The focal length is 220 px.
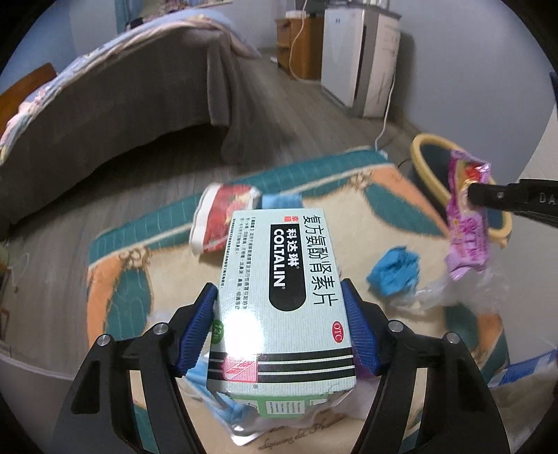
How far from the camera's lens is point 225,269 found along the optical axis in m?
0.12

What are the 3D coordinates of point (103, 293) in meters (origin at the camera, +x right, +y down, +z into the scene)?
(-0.225, 0.080, 0.197)

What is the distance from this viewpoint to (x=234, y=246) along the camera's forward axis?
0.444 feet

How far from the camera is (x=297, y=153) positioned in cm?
71.9

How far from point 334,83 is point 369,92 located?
0.22m

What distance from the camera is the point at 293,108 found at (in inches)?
37.24

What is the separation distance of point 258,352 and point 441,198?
303 mm

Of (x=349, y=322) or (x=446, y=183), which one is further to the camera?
(x=446, y=183)

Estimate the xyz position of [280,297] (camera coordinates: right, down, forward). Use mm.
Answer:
(0, 35, 109)

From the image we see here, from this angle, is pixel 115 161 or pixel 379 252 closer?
pixel 379 252

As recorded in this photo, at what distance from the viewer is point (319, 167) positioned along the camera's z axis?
11.70 inches

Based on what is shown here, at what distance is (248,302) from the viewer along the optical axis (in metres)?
0.11

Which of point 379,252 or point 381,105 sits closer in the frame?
point 379,252

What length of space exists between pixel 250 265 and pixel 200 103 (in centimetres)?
60.6

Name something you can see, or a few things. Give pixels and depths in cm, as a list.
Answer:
- pale green medicine box (279, 272): 12.0 cm
- red-and-white pack (223, 217): 23.3 cm

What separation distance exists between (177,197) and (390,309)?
24.73 inches

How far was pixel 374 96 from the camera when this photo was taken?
81.9 cm

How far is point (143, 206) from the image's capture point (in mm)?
593
